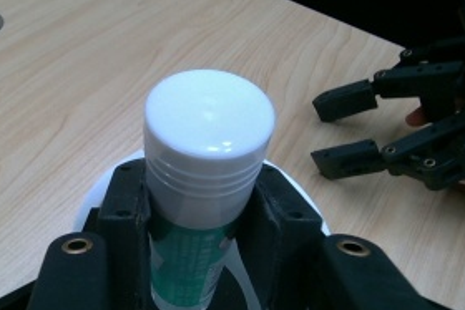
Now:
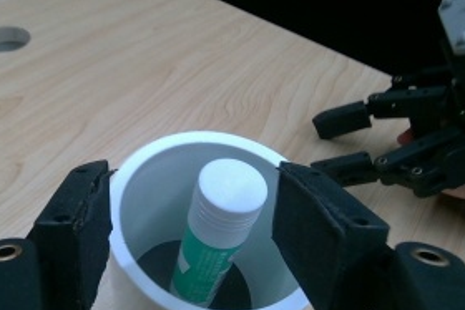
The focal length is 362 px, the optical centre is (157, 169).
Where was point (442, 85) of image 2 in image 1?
[458, 60]
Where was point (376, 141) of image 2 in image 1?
[382, 122]
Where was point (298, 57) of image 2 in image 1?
[296, 28]
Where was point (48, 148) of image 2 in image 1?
[26, 148]
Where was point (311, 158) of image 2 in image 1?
[311, 144]
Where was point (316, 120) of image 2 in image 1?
[316, 102]
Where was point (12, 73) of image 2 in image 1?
out of view
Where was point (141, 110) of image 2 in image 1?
[126, 99]
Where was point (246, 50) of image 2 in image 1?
[240, 23]
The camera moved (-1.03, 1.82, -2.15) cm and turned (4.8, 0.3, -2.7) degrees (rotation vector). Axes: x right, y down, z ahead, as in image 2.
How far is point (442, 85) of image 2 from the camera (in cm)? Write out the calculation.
Same point in image 1: (458, 60)
Lens distortion: small
With the camera's turn undone = (458, 60) rotated by (-4.8, -0.3, 2.7) degrees = (453, 106)
Disparity in y = 106 − 85 = 21 px
Pixels from centre = 106 − 169 = -63 px
Depth = (focal length × move down − pixels from centre × move ahead) / disparity = (362 × 1.82 − (-63) × (-2.15)) / 21 = (658.84 − 135.45) / 21 = 523.39 / 21 = 24.9 cm
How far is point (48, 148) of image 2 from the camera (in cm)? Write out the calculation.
Same point in image 1: (26, 148)
Lens distortion: small
With the camera's turn undone = (26, 148) rotated by (-4.8, -0.3, 2.7) degrees = (25, 172)
Disparity in y = 172 − 148 = 24 px
Pixels from centre = 172 − 169 = 3 px
Depth = (focal length × move down − pixels from centre × move ahead) / disparity = (362 × 1.82 − 3 × (-2.15)) / 24 = (658.84 − (-6.45)) / 24 = 665.29 / 24 = 27.7 cm
